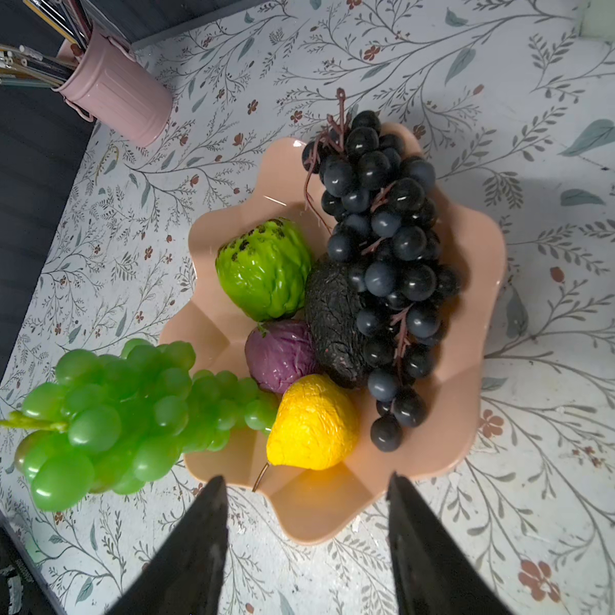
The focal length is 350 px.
After a 25 centimeters push forward along its pointing axis, is the end effector still shy of the bumpy lime-green fruit at (264, 261)? True or false?
false
The dark avocado — left of the gripper or not? True or false?
false
Determine whether the gripper is lined up with the bumpy lime-green fruit at (264, 261) to a tolerance of 2 centimeters. True or false?
false
Determine if the end effector, advanced 23 centimeters along its pointing direction, would still be short of the dark avocado. True or false?
false
Depth estimate for the fruit bowl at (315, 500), please. [centimeters]
20.1 centimeters
